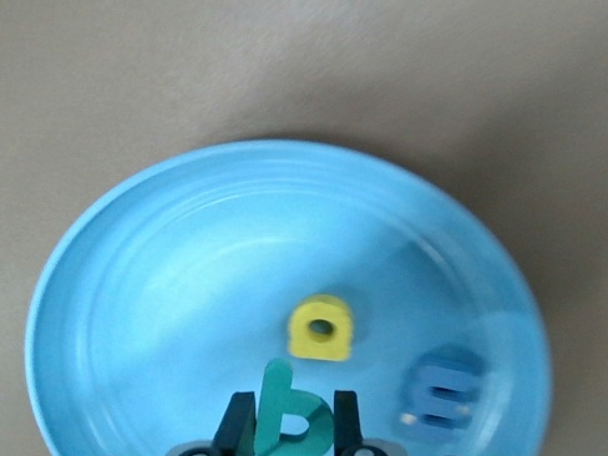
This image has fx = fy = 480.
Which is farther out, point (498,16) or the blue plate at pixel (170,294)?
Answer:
the blue plate at pixel (170,294)
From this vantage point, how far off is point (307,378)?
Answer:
approximately 7.8 in
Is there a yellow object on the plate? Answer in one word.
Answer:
Yes
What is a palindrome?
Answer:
A palindrome is a word or phrase that reads the same forwards and backwards.
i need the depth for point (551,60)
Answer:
approximately 6.5 in
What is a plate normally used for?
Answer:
Serving food
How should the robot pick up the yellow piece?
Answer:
Close the jaws gently on its opposite sides and lift it straight up.
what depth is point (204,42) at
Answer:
approximately 6.9 in
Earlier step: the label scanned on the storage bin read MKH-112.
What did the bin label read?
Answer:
MKH-112
